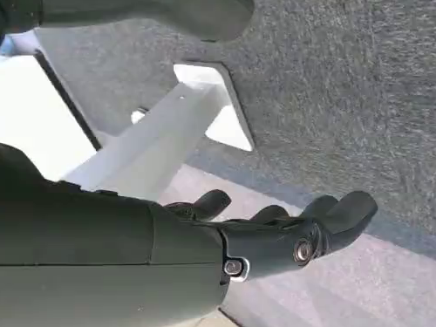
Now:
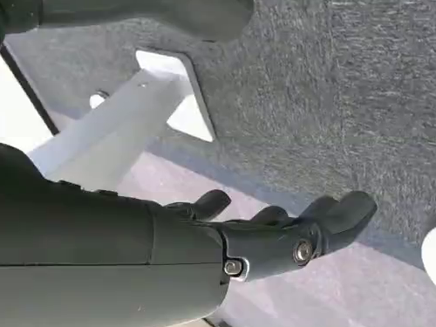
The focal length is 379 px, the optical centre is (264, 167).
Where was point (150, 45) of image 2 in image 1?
[187, 58]
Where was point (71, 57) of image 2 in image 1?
[113, 76]
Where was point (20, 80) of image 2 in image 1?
[66, 101]
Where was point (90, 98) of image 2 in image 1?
[131, 115]
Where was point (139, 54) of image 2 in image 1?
[176, 68]
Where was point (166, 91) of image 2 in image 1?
[203, 102]
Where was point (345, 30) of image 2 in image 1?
[387, 24]
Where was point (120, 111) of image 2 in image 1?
[157, 124]
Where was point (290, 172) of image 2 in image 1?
[333, 178]
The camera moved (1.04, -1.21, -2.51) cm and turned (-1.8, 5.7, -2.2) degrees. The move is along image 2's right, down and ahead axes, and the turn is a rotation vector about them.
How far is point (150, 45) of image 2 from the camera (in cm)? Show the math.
Same point in image 1: (187, 58)
Lens distortion: small
With the camera's turn undone = (187, 58) rotated by (1.8, -5.7, 2.2) degrees = (151, 38)
Parallax in y = 38 − 45 = -7 px, too small to triangulate
Estimated depth ≈ 117.7 cm
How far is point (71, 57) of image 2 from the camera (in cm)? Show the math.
Same point in image 1: (113, 76)
Lens distortion: small
With the camera's turn undone = (113, 76) rotated by (1.8, -5.7, 2.2) degrees = (70, 52)
Parallax in y = 52 − 57 = -5 px, too small to triangulate
Estimated depth ≈ 163.7 cm
